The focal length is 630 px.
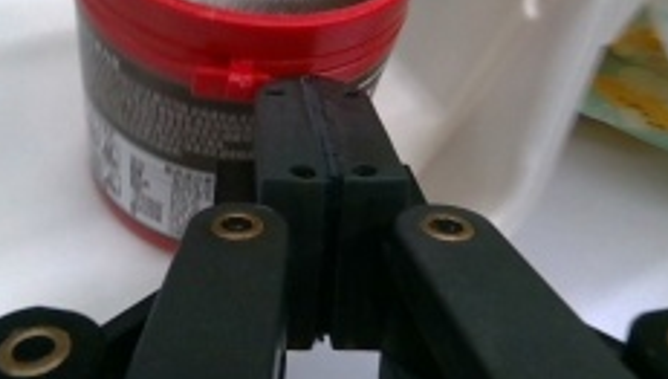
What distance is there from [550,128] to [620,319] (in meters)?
0.066

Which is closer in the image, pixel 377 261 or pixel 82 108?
pixel 377 261

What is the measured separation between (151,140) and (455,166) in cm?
7.8

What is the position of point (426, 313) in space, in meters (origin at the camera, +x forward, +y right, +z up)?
(0.067, 0.009, -0.013)

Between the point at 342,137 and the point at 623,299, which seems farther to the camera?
the point at 623,299

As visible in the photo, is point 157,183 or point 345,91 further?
point 157,183

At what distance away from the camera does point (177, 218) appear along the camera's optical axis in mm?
126

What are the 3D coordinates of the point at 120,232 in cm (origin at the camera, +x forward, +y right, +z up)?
(14.8, -5.2, -1.0)

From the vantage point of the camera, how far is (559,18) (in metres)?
0.116

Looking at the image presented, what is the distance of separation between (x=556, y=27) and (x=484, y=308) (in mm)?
73

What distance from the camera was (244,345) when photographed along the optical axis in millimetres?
56

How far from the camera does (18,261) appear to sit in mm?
138

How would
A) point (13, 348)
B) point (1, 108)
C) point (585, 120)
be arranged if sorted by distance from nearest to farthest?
1. point (13, 348)
2. point (1, 108)
3. point (585, 120)

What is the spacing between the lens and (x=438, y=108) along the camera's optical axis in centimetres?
18.9

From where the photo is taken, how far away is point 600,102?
175mm

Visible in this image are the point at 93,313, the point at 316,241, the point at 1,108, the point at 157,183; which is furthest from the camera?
the point at 1,108

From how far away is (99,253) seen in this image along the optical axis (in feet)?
0.473

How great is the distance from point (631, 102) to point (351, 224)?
0.402ft

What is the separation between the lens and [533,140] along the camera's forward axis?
0.430ft

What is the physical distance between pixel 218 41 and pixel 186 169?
3.0 cm

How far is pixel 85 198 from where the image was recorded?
0.151 meters

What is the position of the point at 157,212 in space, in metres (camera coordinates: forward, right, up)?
(0.127, -0.036, -0.005)
